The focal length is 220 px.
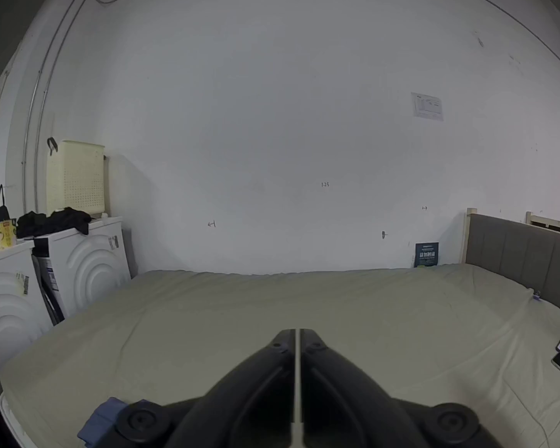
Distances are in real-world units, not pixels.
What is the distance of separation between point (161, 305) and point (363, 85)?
1.513 meters

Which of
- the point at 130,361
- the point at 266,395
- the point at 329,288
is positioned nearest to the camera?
the point at 266,395

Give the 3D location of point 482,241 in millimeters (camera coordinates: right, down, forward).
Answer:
(1136, 82, 881)

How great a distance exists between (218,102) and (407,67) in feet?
3.902

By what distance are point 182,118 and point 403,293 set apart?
149.6 centimetres

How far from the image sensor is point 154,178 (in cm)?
123.0

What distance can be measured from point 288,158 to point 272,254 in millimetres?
540

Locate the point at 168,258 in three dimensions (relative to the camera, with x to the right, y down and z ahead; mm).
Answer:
(-719, 211, 1293)

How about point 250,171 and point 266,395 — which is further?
point 250,171

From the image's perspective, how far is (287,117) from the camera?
1.121m

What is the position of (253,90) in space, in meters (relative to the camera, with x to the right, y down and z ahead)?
(-0.161, -0.764, 1.112)

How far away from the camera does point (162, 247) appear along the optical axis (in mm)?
1287

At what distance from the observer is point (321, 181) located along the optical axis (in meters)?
1.154

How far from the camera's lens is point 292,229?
1.201 metres

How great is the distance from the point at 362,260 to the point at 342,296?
435mm

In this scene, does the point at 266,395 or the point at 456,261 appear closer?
the point at 266,395

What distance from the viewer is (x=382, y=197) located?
1.137 m

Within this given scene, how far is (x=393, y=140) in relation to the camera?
1.084 m

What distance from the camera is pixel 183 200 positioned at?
4.043 feet

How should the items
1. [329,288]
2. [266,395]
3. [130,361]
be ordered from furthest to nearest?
[329,288] → [130,361] → [266,395]

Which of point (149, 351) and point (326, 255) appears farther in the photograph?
point (326, 255)

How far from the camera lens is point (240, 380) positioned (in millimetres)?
65

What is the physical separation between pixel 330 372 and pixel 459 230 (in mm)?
1551
